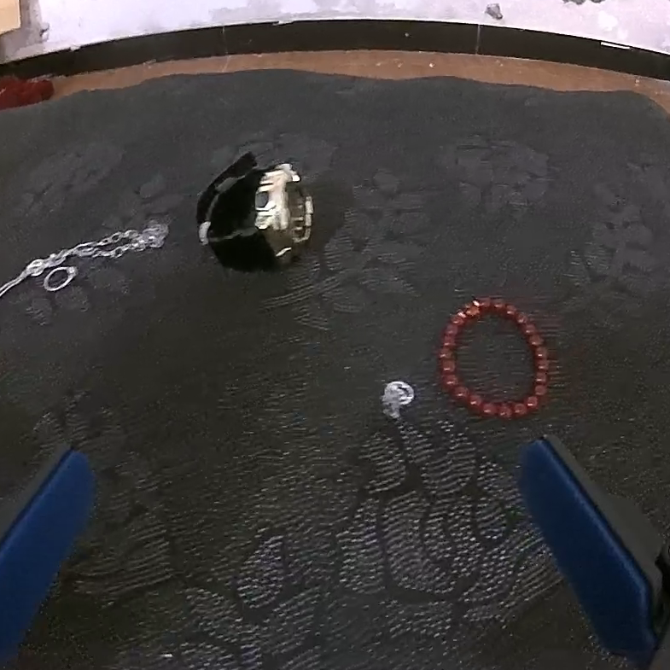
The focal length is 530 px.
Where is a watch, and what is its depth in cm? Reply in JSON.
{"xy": [259, 223], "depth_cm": 27.6}
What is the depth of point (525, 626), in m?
0.17
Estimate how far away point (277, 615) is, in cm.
18.2
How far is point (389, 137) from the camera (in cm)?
38.7
